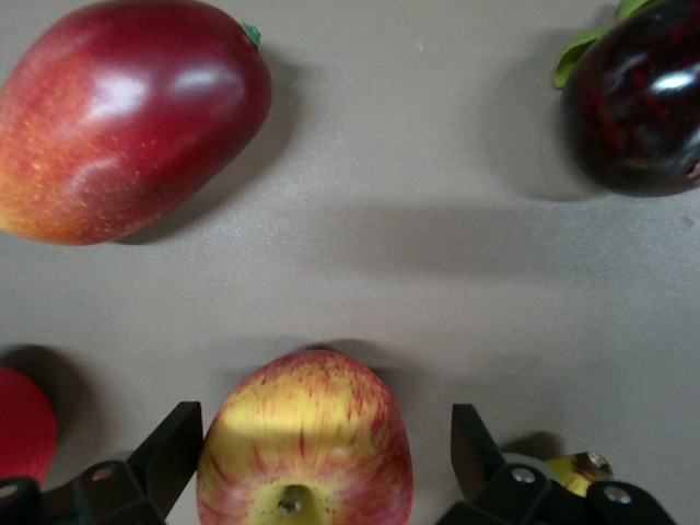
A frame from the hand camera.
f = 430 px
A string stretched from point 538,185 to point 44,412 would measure twenty-three centimetres.
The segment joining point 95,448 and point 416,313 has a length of sixteen centimetres.
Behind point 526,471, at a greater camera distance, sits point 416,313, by seven centimetres.
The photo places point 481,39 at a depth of sixteen centimetres.
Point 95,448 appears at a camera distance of twenty centimetres.
